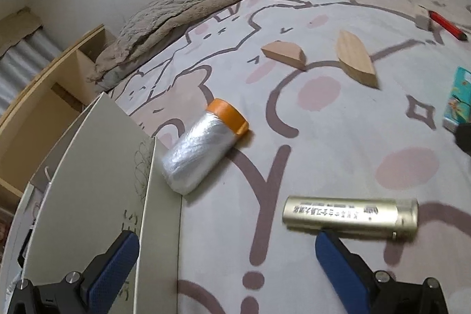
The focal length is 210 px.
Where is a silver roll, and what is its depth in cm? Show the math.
Location: (199, 149)
Edges: (168, 184), (223, 122)
Apparent size = sqrt((223 - 168)**2 + (184 - 122)**2) = 83 px
True size ~ 6.9 cm
Depth = focal length * true size / apparent size = 210 * 6.9 / 83 = 17.5 cm
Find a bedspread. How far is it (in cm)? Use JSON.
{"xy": [262, 313], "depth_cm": 10.1}
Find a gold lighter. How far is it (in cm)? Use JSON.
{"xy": [377, 219], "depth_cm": 8.6}
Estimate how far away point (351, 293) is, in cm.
6.5
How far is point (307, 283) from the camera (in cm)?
9.8
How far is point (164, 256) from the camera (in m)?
0.148
